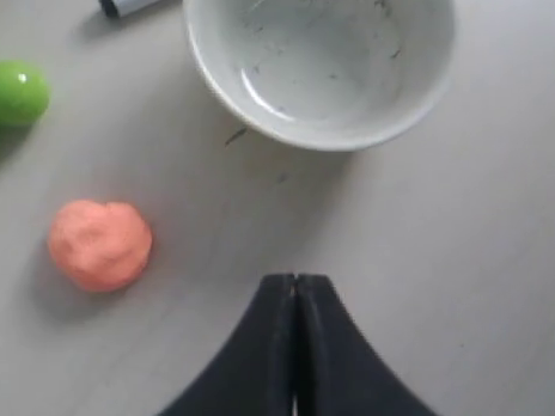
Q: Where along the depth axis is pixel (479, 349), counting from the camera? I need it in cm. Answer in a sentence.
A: Judging by eye, pixel (479, 349) is 29.3 cm from the camera.
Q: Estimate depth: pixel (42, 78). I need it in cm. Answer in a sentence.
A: From where the picture was taken, pixel (42, 78) is about 27.6 cm away.
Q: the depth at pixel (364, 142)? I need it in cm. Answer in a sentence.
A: In this image, the depth of pixel (364, 142) is roughly 24.7 cm.
